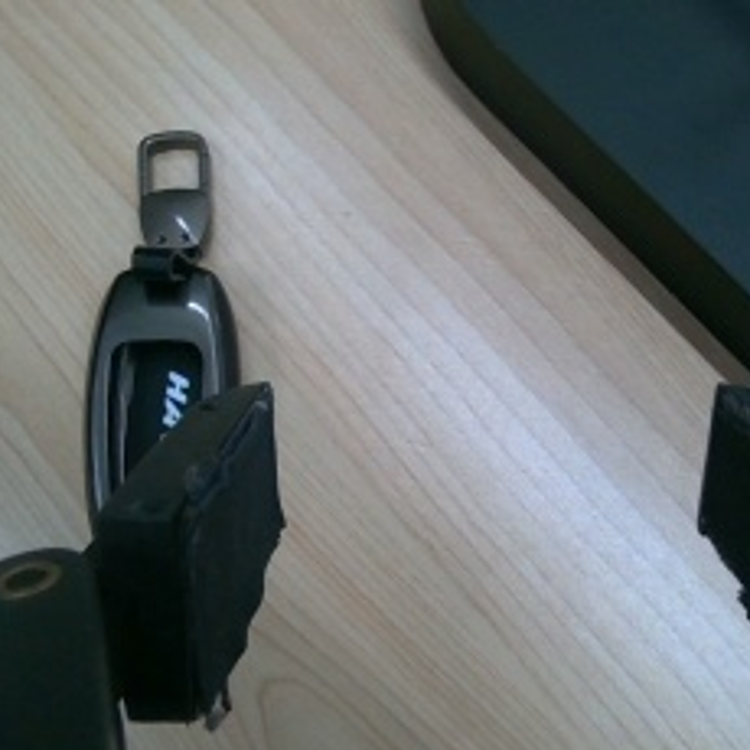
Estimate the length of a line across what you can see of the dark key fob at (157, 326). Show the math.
True size ≈ 3.7 cm
Edge pixels: (97, 320), (234, 334)
Apparent size = sqrt((234 - 97)^2 + (334 - 320)^2) = 138 px
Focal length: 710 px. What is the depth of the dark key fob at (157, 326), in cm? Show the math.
Distance = focal length * true size / apparent size = 710 * 3.7 / 138 = 19.0 cm
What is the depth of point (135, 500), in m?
0.069
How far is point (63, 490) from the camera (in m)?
0.201
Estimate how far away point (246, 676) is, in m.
0.194
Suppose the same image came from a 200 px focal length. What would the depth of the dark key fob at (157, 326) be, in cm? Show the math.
Distance = focal length * true size / apparent size = 200 * 3.7 / 138 = 5.4 cm
